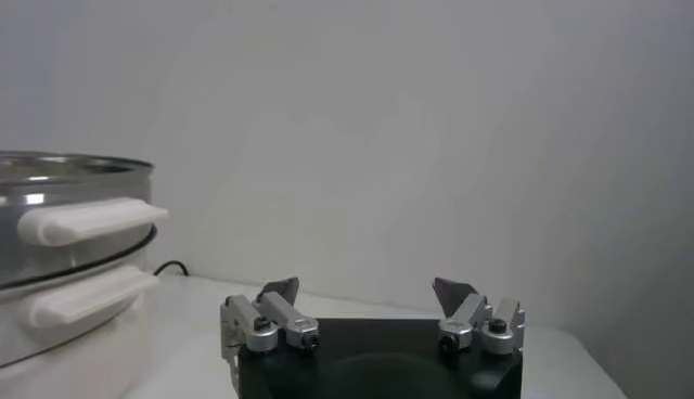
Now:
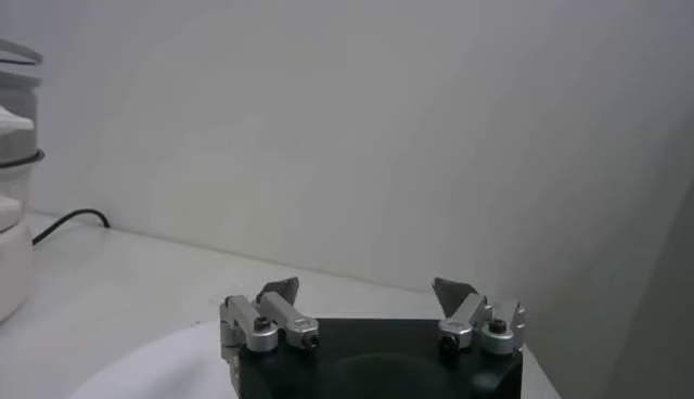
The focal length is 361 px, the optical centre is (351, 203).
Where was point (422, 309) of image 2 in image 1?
hidden
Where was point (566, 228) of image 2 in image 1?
[630, 249]
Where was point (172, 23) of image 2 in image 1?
[237, 89]
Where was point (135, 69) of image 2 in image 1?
[205, 133]
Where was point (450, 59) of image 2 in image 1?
[498, 98]
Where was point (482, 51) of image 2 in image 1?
[528, 88]
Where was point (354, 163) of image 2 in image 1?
[412, 202]
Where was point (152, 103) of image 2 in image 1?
[222, 161]
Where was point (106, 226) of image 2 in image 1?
[186, 274]
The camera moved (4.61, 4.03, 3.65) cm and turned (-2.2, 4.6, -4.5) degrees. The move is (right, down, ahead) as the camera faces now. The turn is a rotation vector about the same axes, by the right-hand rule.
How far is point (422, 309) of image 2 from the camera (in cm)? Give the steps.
Same point in image 1: hidden, so can't triangulate
Depth by eye ≈ 49.2 cm
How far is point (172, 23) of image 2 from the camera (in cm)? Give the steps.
Same point in image 1: (237, 89)
Lens distortion: small
Without the rotation = (237, 89) rotated by (2.2, -4.6, 4.5) degrees = (213, 60)
Shift in x = 213 − 172 = 41 px
Pixels from centre = 213 − 351 = -138 px
Depth = (focal length × move right − pixels from centre × move ahead) / shift = (361 × 4.61 − (-138) × 3.65) / 41 = (1664.21 − (-503.7)) / 41 = 2167.91 / 41 = 52.9 cm
